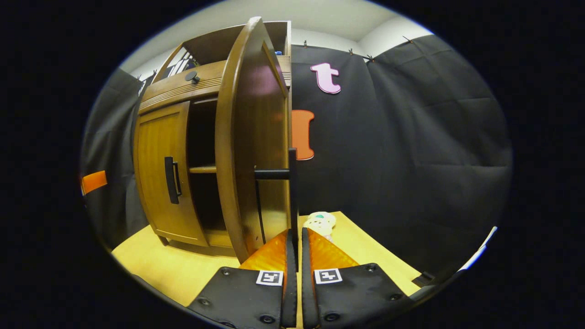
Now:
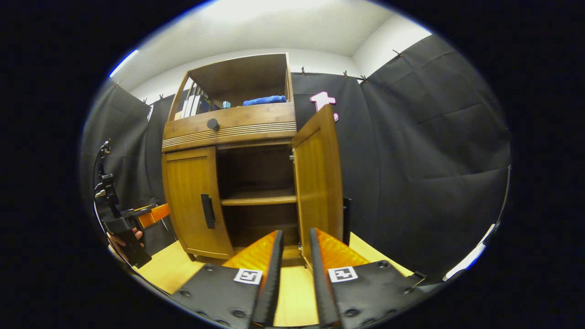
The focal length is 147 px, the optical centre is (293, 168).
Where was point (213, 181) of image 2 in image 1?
[182, 142]
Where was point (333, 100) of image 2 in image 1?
[336, 72]
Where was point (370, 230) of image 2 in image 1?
[369, 216]
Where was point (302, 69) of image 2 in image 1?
[305, 42]
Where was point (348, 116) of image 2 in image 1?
[351, 91]
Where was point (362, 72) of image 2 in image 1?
[369, 53]
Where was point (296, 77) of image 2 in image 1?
[297, 49]
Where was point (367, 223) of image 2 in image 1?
[367, 208]
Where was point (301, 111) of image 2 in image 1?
[298, 79]
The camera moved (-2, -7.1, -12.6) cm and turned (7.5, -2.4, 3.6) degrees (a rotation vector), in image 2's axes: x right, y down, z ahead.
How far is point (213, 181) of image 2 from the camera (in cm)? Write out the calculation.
In image 1: (182, 142)
Lens distortion: too large to triangulate
Depth by eye ~ 46.9 cm
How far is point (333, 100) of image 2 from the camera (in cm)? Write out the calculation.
In image 1: (336, 72)
Lens distortion: too large to triangulate
Depth by eye ~ 97.2 cm
